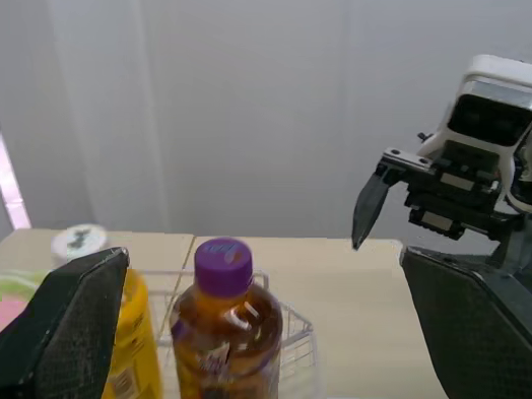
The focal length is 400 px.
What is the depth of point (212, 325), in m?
0.204
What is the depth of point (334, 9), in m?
0.858
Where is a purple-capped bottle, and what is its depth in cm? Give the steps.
Location: (225, 319)
Edges: (175, 350), (279, 350)
Span in the image = 279 − 175 = 104 px
Real span ≈ 5.6 cm
Distance = focal length × real span / span in the image = 400 × 5.6 / 104 = 21.5 cm
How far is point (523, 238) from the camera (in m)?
0.239
